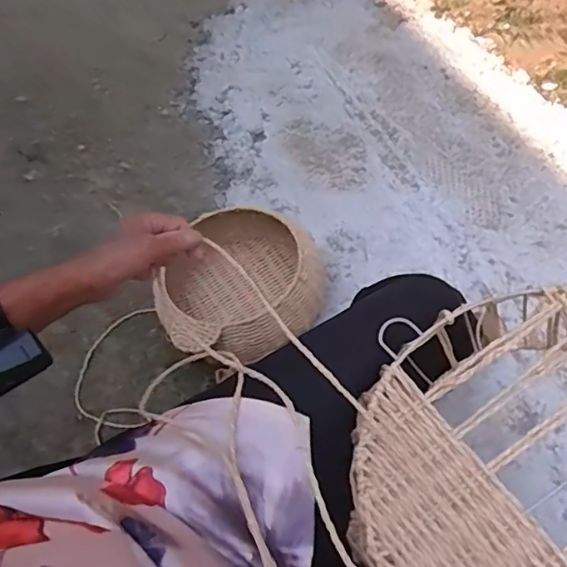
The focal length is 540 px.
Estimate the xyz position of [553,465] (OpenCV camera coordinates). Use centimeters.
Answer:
(43.9, 29.7, 88.7)

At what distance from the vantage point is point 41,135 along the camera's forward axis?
134.1 cm

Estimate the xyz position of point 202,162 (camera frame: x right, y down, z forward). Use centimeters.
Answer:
(-19.2, -28.6, 128.9)

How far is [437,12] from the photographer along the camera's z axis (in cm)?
161.3

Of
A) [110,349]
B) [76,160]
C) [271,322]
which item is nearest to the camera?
[271,322]

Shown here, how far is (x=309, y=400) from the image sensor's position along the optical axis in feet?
1.515

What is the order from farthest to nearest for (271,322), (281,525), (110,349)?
1. (110,349)
2. (271,322)
3. (281,525)

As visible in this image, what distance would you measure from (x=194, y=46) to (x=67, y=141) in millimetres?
466

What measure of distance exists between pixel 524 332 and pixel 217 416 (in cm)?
25.2

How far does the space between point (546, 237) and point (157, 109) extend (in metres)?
0.980

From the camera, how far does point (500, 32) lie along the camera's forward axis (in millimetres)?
1574

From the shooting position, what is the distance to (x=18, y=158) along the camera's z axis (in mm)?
1335

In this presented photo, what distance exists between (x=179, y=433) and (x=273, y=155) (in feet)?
3.148

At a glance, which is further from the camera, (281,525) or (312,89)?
(312,89)

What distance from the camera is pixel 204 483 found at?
1.352 feet

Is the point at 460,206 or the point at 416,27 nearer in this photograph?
the point at 460,206

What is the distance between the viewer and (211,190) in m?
1.237

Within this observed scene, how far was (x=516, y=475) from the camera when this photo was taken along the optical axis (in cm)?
87.3

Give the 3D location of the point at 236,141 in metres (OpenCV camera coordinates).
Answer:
(-0.115, -0.346, 1.330)

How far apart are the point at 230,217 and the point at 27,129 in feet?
2.197

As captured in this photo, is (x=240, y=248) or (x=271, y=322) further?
(x=240, y=248)

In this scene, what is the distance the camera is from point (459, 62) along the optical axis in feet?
4.788

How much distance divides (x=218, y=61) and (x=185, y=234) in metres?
1.114
